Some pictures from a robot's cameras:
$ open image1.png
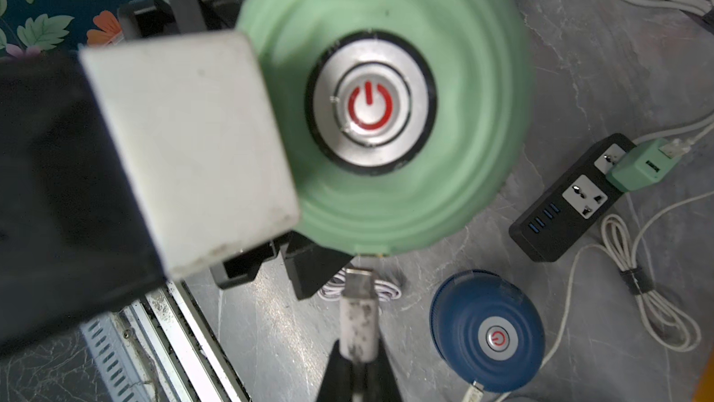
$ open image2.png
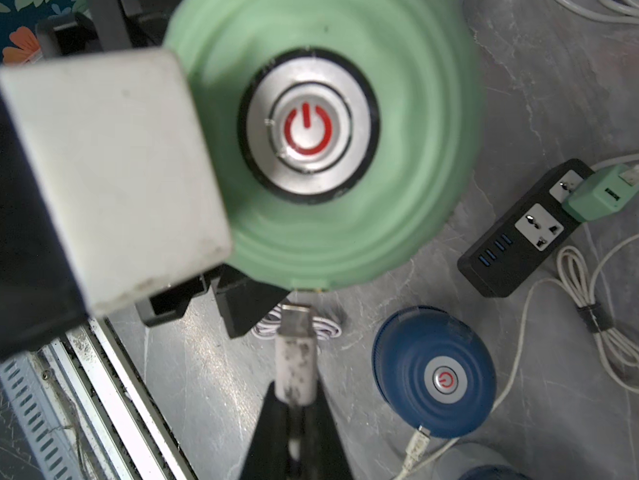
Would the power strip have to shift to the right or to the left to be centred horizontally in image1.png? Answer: Left.
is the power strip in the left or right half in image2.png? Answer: Right.
